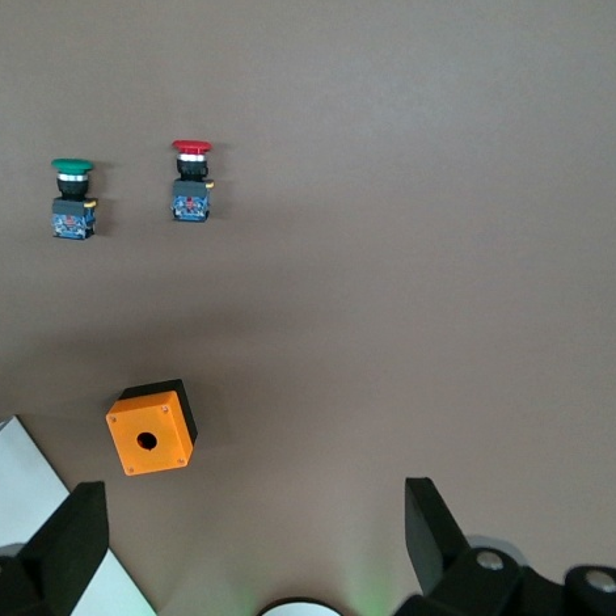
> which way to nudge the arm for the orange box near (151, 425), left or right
left
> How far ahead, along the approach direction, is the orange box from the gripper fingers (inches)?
14.5
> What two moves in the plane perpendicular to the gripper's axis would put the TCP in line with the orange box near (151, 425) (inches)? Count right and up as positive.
-5.3, -4.5
